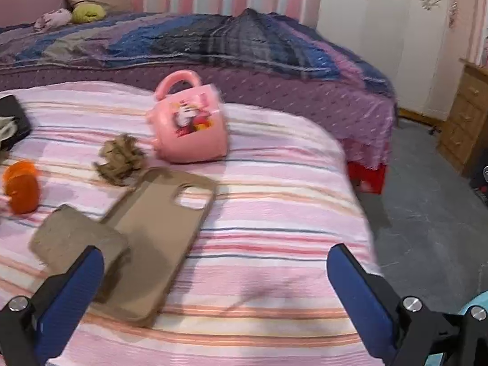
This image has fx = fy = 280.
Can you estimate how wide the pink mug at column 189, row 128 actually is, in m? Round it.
Probably around 0.07 m.
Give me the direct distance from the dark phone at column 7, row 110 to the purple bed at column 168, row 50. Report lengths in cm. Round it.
The distance is about 58 cm.
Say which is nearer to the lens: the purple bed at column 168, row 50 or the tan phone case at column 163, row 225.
The tan phone case is in front.
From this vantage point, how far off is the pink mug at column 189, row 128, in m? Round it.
Looks like 0.25 m.
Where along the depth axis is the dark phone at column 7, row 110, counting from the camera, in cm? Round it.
It's about 34 cm away.
